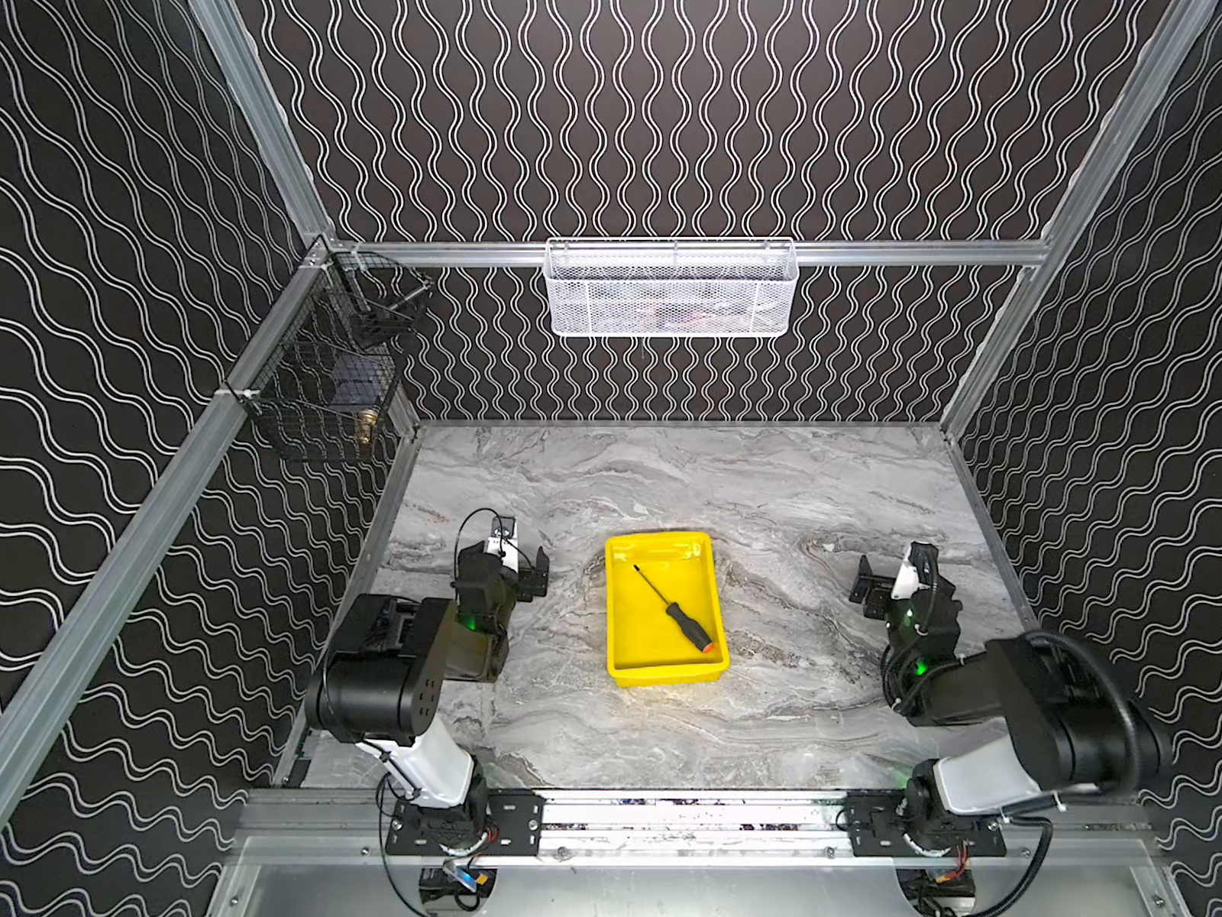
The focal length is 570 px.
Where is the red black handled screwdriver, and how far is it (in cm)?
(687, 626), 91.8 cm
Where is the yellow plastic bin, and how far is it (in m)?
(664, 617), 0.944 m
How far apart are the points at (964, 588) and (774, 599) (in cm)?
33.3
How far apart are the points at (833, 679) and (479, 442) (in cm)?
81.7
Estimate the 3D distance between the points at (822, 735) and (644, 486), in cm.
53.7
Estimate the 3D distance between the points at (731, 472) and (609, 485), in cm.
24.6
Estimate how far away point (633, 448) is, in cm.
119.3
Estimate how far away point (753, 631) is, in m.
0.938
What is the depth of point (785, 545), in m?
1.039
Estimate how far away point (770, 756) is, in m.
0.819
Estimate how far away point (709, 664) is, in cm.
83.3
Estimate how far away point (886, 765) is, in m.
0.811
